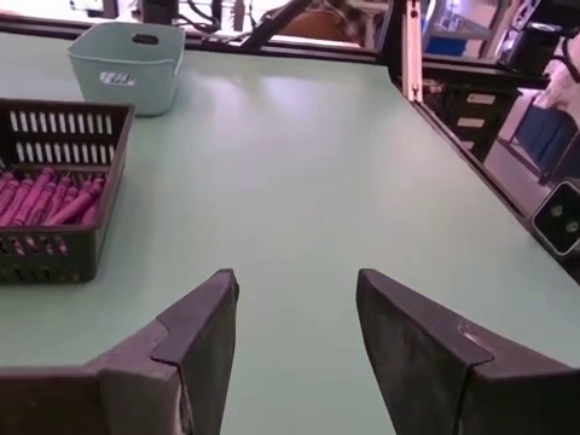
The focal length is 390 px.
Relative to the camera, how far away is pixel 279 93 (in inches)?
20.99

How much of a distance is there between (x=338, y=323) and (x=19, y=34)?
656 millimetres

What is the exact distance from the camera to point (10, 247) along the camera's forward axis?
0.182m

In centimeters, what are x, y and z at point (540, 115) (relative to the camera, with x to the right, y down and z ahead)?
(145.4, -59.5, 238.0)

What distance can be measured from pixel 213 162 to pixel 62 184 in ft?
0.439

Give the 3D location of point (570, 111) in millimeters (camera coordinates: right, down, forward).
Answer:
(1329, -502, 1950)

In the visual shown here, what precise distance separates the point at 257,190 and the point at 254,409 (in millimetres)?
197

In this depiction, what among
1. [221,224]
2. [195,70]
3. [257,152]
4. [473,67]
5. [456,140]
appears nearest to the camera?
[221,224]

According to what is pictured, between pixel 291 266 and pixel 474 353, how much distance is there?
0.695ft

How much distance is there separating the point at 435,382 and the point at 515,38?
0.750 meters

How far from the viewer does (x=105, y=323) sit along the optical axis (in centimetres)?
20.4

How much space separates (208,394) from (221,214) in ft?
0.789

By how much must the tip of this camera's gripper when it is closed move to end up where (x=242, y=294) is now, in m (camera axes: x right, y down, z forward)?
(-0.032, 0.027, 0.132)

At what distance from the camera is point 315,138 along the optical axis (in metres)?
0.441

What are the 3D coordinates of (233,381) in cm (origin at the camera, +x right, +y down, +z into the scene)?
(-2.8, 8.1, 19.2)

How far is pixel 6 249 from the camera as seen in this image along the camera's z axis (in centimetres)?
18.3

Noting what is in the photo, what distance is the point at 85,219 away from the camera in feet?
0.823

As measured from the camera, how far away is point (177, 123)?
0.416m

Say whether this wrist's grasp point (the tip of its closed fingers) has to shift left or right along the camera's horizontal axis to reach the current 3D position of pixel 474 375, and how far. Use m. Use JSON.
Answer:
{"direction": "right", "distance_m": 0.025}

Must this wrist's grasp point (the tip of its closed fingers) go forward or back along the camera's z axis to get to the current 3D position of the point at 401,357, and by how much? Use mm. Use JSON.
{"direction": "back", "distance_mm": 29}

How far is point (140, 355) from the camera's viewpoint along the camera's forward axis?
0.196ft

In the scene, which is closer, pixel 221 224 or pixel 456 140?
pixel 221 224

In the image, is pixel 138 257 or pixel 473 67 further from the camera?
pixel 473 67

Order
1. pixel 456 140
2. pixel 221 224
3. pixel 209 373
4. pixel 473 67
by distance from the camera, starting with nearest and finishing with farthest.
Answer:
1. pixel 209 373
2. pixel 221 224
3. pixel 456 140
4. pixel 473 67

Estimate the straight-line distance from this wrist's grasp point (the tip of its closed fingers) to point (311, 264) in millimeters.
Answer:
169

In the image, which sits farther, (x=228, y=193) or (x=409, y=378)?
(x=228, y=193)

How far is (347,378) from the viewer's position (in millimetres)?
206
